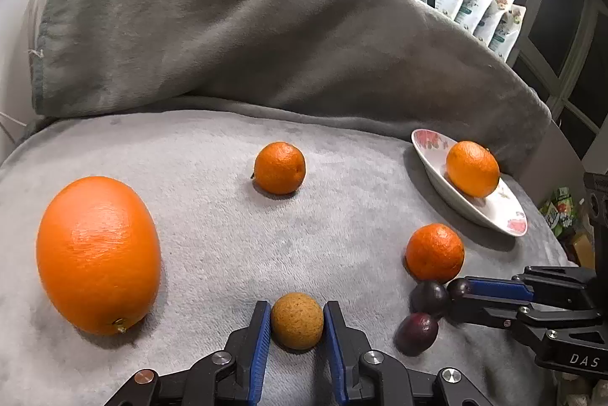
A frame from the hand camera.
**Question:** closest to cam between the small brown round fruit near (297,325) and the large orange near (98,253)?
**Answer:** the large orange

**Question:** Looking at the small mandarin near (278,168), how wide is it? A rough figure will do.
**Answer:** around 0.04 meters

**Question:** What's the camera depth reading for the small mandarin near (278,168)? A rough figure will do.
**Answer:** around 0.16 meters

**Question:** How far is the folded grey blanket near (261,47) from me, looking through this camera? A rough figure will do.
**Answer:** around 0.20 meters

